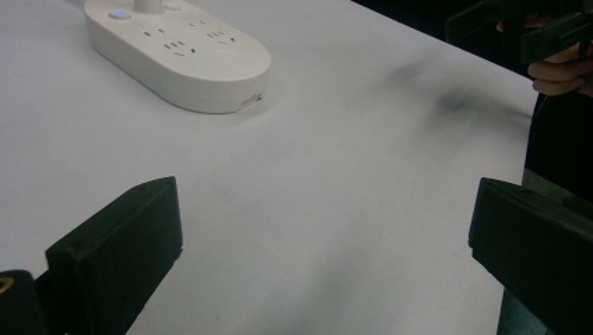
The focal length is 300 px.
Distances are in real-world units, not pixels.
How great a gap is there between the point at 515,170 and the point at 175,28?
0.34 metres

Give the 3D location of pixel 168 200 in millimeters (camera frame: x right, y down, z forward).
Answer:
(-35, 9, 82)

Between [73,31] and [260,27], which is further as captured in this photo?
[260,27]

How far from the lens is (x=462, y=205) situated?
232mm

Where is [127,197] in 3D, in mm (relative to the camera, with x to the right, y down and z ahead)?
(-43, 8, 77)

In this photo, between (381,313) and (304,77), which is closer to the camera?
(381,313)

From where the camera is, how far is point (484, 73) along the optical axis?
45.0 cm

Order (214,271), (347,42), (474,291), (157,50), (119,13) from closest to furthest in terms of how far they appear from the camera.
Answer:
1. (214,271)
2. (474,291)
3. (157,50)
4. (119,13)
5. (347,42)

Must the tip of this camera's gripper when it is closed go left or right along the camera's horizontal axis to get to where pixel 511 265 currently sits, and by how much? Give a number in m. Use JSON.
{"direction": "right", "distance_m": 0.038}

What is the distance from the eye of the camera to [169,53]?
9.01 inches

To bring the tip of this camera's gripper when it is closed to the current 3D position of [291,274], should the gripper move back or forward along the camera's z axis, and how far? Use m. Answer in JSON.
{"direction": "forward", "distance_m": 0.047}

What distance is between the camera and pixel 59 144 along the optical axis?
184mm

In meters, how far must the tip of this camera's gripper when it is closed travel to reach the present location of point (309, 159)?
0.12

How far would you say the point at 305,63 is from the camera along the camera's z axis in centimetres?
33.8

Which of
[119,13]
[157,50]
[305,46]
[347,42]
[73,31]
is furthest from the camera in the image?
[347,42]

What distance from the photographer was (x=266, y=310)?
145 mm

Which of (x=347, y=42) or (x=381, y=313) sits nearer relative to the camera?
(x=381, y=313)

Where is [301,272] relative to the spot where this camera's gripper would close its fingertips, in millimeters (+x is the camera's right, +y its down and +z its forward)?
(-7, 49, 49)

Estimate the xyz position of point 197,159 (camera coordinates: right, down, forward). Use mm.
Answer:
(-66, -5, 201)

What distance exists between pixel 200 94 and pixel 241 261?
0.13 metres

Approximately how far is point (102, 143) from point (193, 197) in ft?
0.24

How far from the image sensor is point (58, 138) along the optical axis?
18.7cm

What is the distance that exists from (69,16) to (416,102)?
0.36 m

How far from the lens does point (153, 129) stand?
0.21 m

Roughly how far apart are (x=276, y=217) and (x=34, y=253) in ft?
0.39

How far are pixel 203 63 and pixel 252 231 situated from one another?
0.446ft

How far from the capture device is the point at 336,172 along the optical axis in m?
0.22
